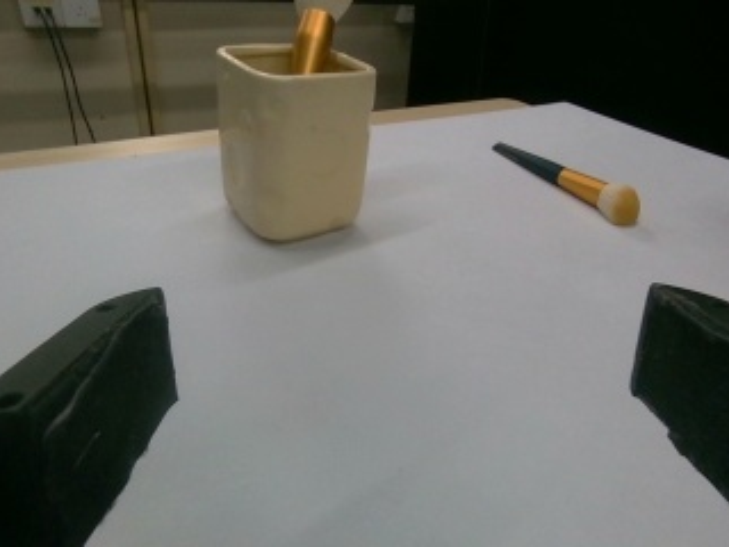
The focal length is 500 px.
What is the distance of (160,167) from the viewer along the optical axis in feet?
1.345

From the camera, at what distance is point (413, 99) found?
1541 mm

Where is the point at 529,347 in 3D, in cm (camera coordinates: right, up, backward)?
(9.0, -4.0, -27.2)

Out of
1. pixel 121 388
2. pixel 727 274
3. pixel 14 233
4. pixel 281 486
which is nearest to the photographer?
pixel 121 388

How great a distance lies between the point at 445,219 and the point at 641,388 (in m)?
0.300

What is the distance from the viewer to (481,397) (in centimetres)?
23.8

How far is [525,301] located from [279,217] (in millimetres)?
162

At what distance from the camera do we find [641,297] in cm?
32.5

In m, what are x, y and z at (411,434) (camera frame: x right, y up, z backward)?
(0.020, -0.070, -0.216)

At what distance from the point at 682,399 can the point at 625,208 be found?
1.204 ft

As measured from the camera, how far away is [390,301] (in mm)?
292

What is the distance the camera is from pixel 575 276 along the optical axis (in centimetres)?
33.8

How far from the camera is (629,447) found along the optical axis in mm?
223

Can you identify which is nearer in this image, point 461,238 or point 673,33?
point 461,238

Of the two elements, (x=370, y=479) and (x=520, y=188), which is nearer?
(x=370, y=479)

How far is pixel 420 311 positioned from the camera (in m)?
0.288

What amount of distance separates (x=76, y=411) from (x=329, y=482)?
14.6 cm
